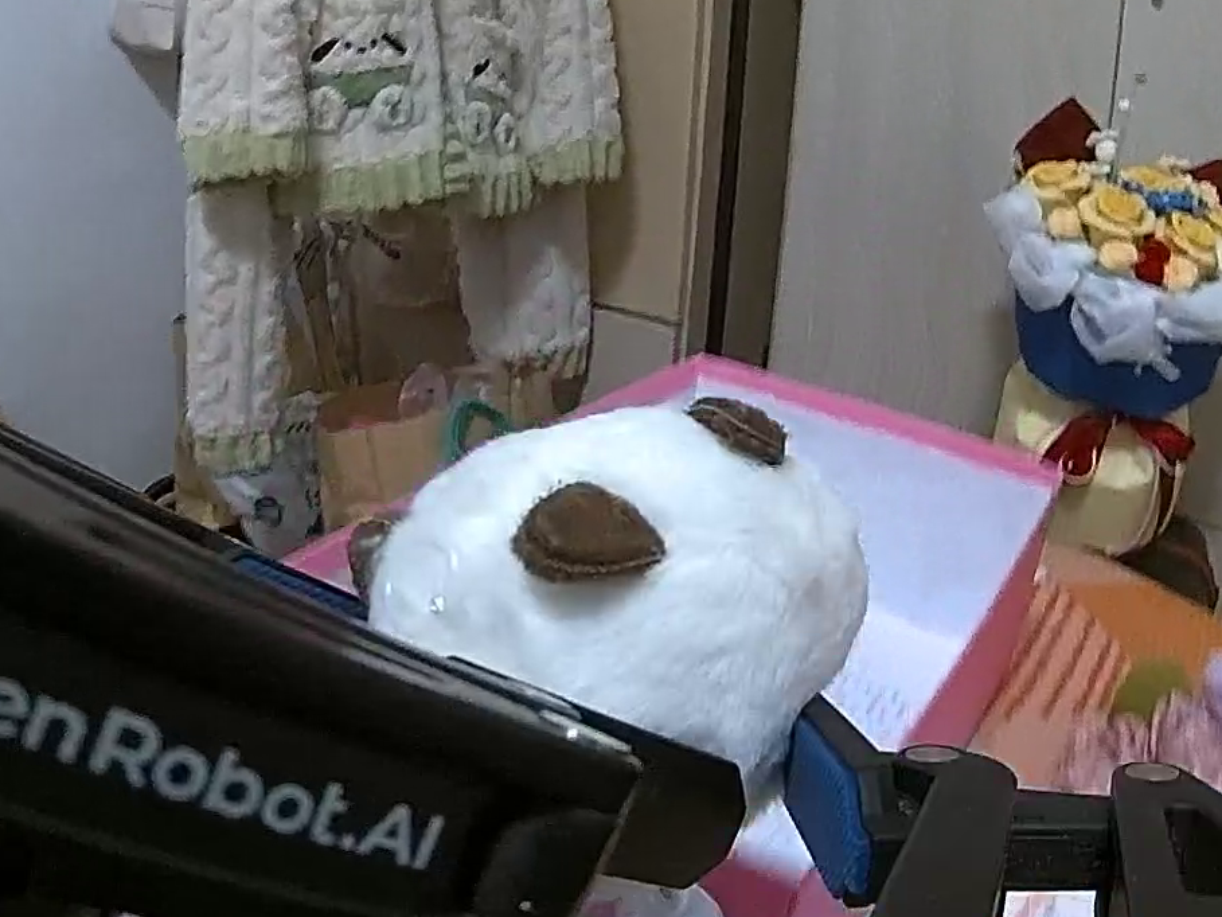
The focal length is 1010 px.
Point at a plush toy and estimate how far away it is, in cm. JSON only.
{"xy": [655, 565], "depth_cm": 11.9}
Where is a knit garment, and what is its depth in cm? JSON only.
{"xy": [401, 30], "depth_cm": 97.6}
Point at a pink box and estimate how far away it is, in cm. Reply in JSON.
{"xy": [955, 510], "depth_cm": 46.3}
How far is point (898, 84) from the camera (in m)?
0.986
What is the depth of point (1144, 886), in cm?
6.4
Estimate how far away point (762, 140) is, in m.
1.301
